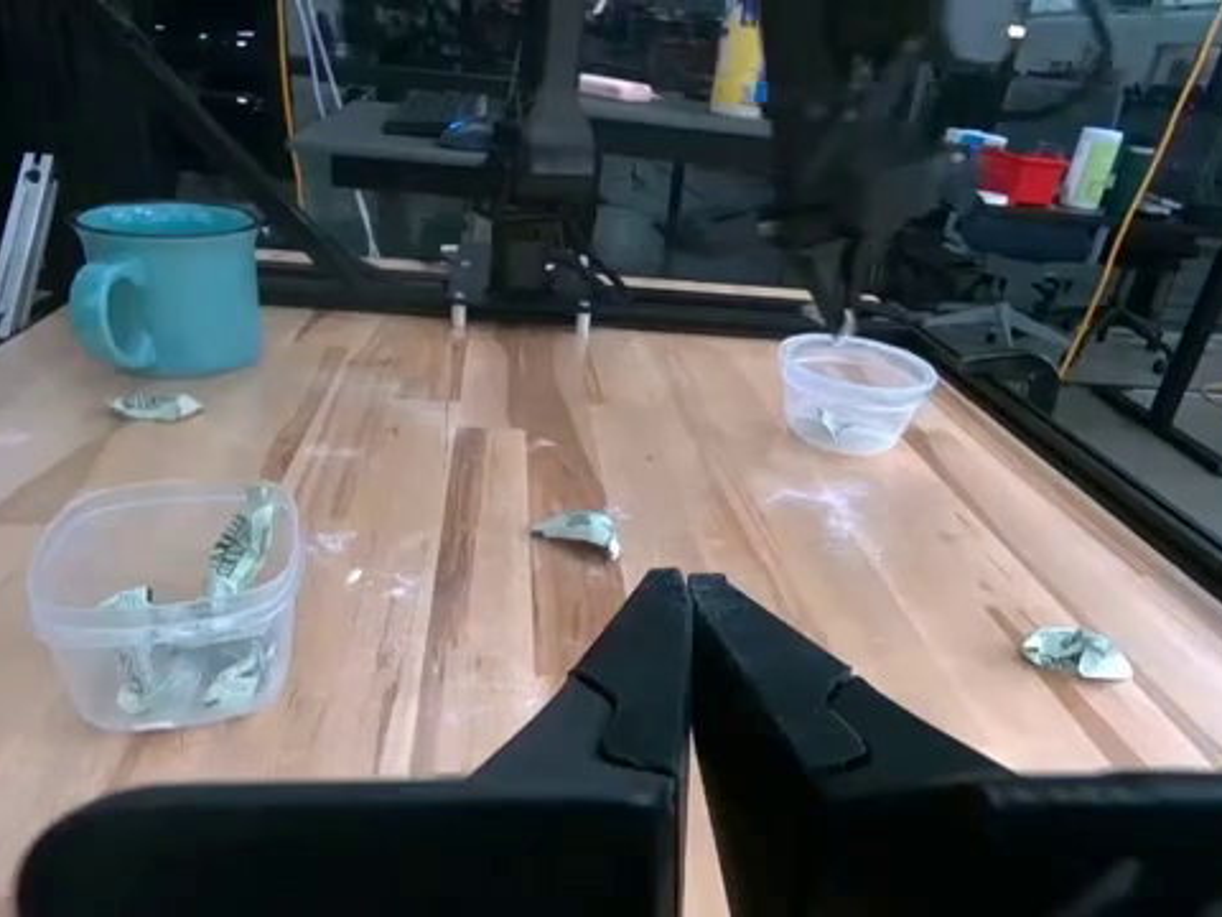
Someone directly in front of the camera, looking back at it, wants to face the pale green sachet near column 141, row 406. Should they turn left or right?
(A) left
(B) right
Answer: (B) right
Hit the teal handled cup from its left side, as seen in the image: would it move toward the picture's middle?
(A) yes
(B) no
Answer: (A) yes
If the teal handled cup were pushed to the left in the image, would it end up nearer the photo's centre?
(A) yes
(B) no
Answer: (B) no
